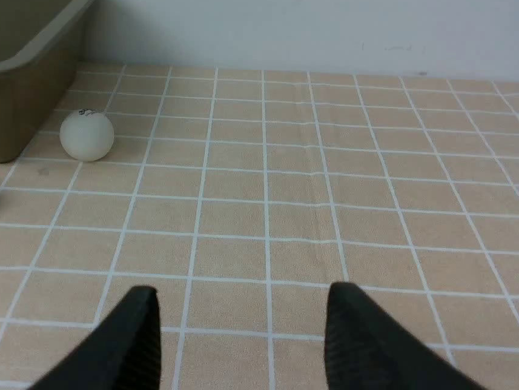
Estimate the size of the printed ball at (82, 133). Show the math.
Actual size ≈ 4.0 cm
Edges: (60, 127), (113, 143)
Apparent size = √((113 − 60)² + (143 − 127)²) = 55 px
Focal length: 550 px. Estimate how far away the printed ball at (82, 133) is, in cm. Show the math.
Depth = focal length × actual size / apparent size = 550 × 4.0 / 55 = 40.0 cm
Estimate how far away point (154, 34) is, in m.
0.57
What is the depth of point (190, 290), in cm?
32.6
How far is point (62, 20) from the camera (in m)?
0.42
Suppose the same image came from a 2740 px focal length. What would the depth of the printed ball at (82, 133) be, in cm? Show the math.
Depth = focal length × actual size / apparent size = 2740 × 4.0 / 55 = 199.3 cm
